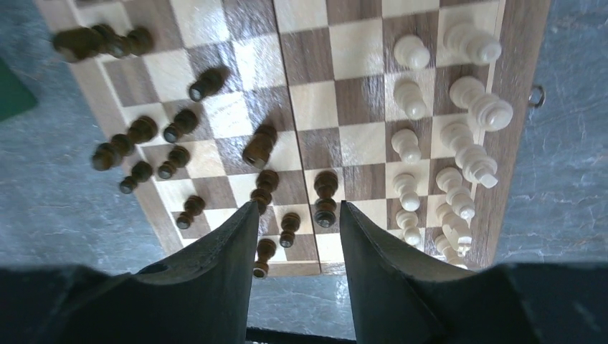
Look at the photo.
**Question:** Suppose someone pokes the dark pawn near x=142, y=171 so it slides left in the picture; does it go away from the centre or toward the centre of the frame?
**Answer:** away from the centre

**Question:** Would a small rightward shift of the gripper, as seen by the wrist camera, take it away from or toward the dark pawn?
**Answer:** away from

